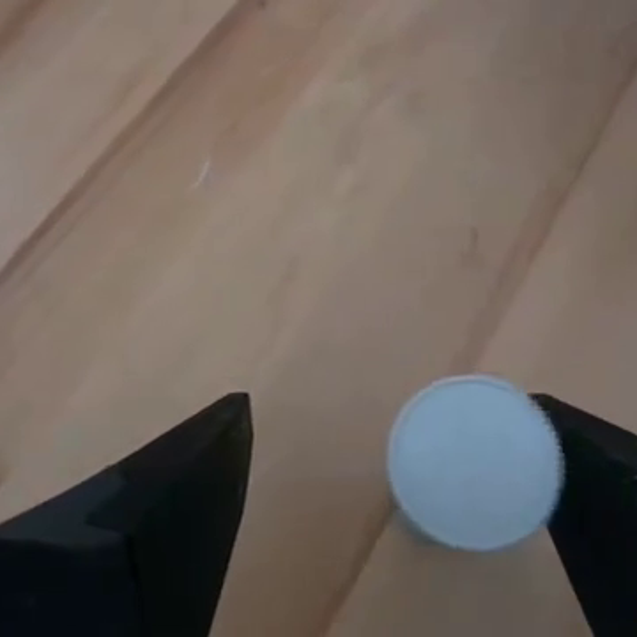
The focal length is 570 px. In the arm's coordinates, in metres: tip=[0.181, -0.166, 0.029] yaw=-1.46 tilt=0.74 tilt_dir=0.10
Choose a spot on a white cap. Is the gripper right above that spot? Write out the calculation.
White cap: pixel (473, 464)
Spot straight below the gripper: (393, 423)
Gap right in the image: about 0.012 m
Gap up in the image: about -0.009 m
Image right, in the arm's axes = (cos(yaw), sin(yaw)) = (cos(-1.46), sin(-1.46)) = (0.111, -0.994)
Image up, in the arm's axes = (-sin(yaw), cos(yaw)) = (0.994, 0.111)
Move = gap right * image right + gap up * image up = 0.012 * (0.111, -0.994) + (-0.009) * (0.994, 0.111) = (-0.008, -0.013) m
Goal = tip + move = (0.181, -0.166) + (-0.008, -0.013) = (0.173, -0.179) m
Distance to move = sqrt((-0.008)^2 + (-0.013)^2) = 0.015 m
Lined up (within 0.02 m)? 0.015 < 0.02, so yes
